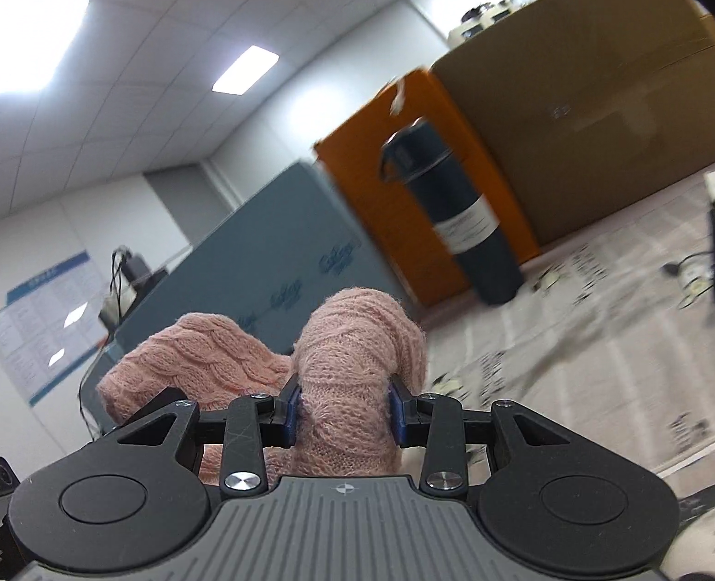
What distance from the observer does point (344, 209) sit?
452mm

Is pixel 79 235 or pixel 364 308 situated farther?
pixel 79 235

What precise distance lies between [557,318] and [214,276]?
441 mm

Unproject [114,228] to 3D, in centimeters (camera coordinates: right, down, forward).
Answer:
(-222.0, -59.4, 255.5)

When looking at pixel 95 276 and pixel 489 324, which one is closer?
pixel 489 324

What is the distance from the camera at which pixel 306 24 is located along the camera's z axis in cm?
248.6

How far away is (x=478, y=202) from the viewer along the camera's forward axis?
348mm

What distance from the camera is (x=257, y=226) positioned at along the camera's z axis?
447 mm

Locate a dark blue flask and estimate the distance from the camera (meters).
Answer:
(460, 223), 0.353 meters

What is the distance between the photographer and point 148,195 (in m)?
3.08

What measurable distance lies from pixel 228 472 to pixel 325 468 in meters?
0.05

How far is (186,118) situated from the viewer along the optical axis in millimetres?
2806

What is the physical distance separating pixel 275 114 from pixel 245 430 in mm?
4292

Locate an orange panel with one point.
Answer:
[400,177]

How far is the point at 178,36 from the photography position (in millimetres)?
1671

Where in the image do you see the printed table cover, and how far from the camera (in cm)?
(584, 324), 21.9 cm

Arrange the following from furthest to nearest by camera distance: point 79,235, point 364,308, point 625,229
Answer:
point 79,235 > point 625,229 > point 364,308

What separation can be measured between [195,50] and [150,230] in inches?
69.89

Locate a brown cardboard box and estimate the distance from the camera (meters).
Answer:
[607, 108], 0.290 meters

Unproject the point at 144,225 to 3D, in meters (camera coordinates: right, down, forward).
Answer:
(-2.078, -0.655, 2.863)

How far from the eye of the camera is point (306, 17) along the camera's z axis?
236.7 cm
